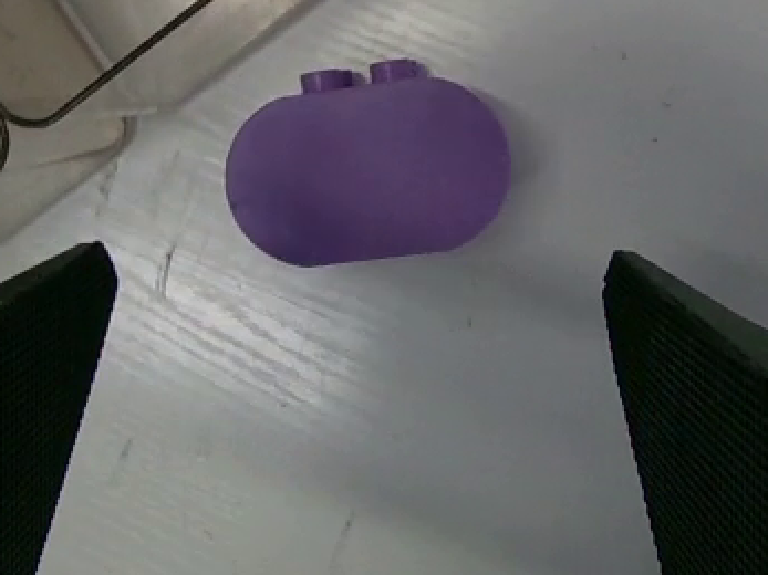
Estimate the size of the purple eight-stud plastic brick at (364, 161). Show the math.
Physical size ≈ 6.2 cm
Edge pixels: (227, 178), (508, 145)
Size in pixels = √((508 − 227)² + (178 − 145)²) = 283 px
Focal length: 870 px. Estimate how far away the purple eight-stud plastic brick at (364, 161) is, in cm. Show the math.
Distance = focal length × physical size / size in pixels = 870 × 6.2 / 283 = 19.1 cm
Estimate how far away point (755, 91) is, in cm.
20.3
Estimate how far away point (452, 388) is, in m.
0.219
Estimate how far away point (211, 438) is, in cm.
23.0
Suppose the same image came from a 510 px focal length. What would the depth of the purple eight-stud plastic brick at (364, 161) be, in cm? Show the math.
Distance = focal length × physical size / size in pixels = 510 × 6.2 / 283 = 11.2 cm
